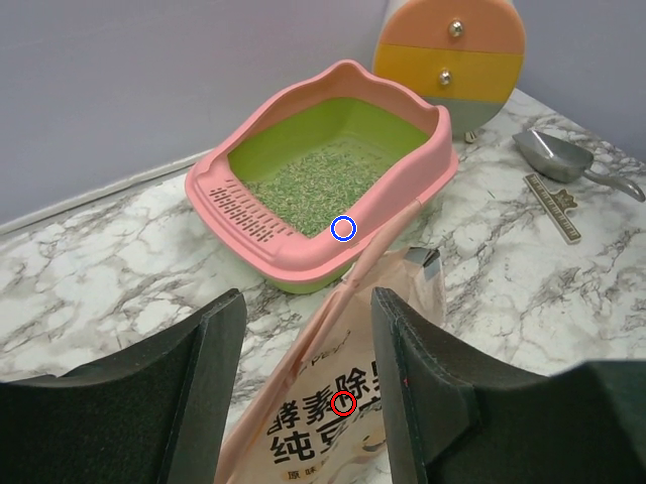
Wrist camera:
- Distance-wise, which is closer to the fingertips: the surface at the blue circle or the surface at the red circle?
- the surface at the red circle
